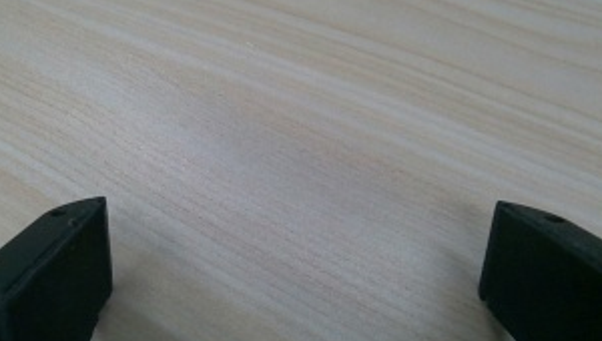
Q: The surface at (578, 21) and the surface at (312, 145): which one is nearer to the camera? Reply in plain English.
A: It looks like the surface at (312, 145) is nearer.
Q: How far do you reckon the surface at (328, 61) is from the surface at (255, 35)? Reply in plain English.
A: I get 2.5 cm.
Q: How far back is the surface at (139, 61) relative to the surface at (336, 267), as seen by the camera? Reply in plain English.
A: 2.7 cm.
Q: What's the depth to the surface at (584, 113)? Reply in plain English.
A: About 13.6 cm.
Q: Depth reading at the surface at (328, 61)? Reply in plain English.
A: The surface at (328, 61) sits about 13.8 cm away.
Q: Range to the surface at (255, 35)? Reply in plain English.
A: Close to 14.2 cm.
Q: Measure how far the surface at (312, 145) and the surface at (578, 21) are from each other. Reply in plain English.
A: Close to 10.4 cm.
